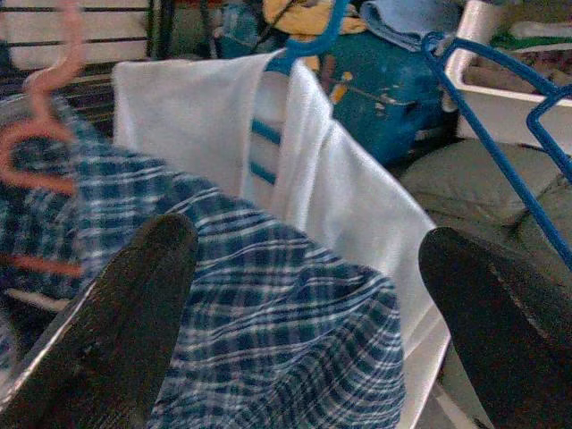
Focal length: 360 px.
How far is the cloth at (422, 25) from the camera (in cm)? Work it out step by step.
True span ≈ 18.4 cm
Edge pixels: (367, 25), (457, 25)
Span in pixels = 457 − 367 = 90 px
Depth = focal length × true span / span in pixels = 360 × 18.4 / 90 = 73.6 cm
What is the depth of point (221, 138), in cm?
28.8
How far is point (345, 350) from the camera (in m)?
0.222
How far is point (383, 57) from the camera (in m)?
0.674
